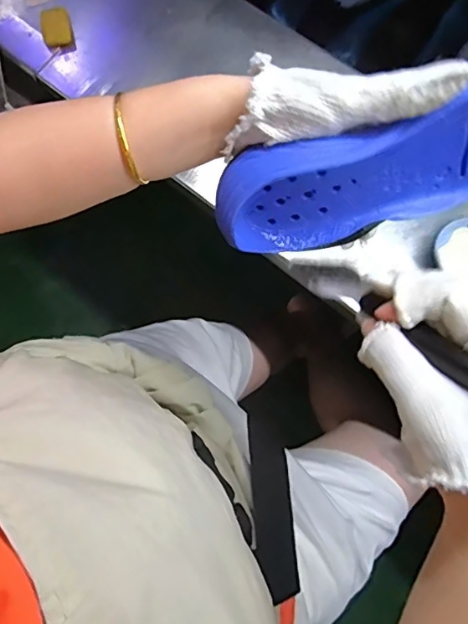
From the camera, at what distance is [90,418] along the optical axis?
25.7cm

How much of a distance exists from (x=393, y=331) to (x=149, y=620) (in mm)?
174

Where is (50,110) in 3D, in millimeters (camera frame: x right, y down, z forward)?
(-116, -127, 295)

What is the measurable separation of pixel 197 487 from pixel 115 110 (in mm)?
221

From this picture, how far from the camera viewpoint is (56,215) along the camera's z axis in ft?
1.12

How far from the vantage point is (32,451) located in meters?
0.22

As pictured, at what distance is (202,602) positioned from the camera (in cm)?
23.9

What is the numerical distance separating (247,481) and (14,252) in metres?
1.01

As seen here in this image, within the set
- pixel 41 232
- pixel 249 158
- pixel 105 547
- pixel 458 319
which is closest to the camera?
pixel 105 547

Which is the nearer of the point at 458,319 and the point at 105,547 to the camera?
the point at 105,547

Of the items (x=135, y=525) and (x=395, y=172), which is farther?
(x=395, y=172)

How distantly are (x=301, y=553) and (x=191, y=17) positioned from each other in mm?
629

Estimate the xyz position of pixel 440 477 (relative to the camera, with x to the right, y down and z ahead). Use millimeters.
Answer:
(95, 74, 258)

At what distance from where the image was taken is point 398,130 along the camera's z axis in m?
0.28

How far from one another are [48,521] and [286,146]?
224mm

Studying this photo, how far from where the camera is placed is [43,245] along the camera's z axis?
49.08 inches

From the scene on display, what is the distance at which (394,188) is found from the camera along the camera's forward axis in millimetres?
330

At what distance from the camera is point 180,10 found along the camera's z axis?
0.58 m

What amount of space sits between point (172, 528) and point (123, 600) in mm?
46

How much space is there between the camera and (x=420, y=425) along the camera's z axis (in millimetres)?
259

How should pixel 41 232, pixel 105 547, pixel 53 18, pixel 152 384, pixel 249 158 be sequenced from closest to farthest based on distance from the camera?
1. pixel 105 547
2. pixel 249 158
3. pixel 152 384
4. pixel 53 18
5. pixel 41 232

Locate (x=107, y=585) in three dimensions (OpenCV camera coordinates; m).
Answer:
(-0.046, 0.095, 0.195)

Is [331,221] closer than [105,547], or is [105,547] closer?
[105,547]
